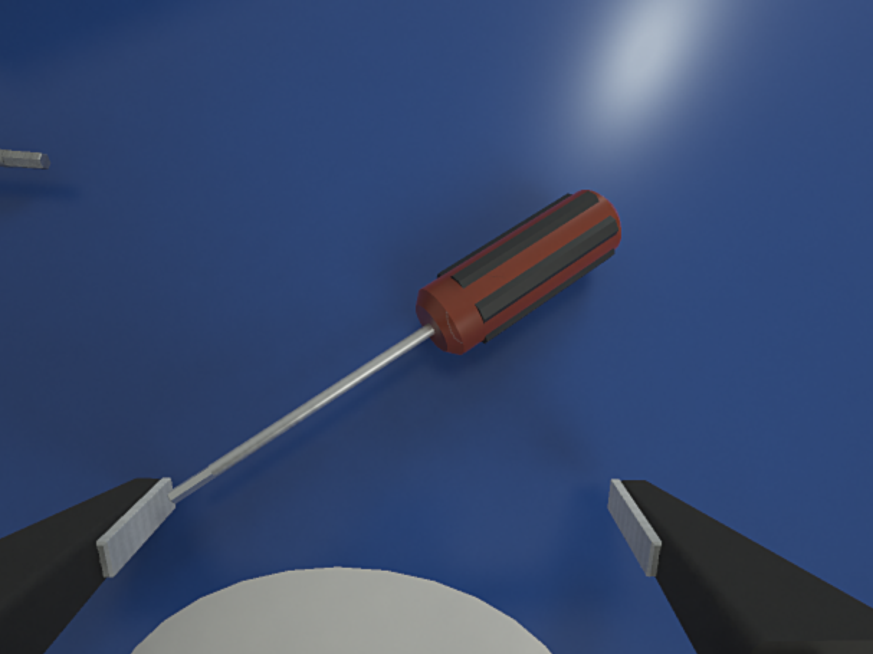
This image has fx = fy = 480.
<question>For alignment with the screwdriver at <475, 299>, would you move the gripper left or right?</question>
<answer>For the screwdriver at <475, 299>, it's right.</answer>
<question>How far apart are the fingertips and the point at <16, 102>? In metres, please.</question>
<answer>0.172m away.</answer>
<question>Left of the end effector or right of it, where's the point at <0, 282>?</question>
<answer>That's left.</answer>
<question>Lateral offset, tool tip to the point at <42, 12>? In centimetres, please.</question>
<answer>Close to 12.6cm to the left.</answer>
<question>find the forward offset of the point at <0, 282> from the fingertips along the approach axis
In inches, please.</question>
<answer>1.3in from the fingertips.</answer>
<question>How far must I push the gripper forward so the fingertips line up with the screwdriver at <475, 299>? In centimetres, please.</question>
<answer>Looks like 1.6cm.</answer>
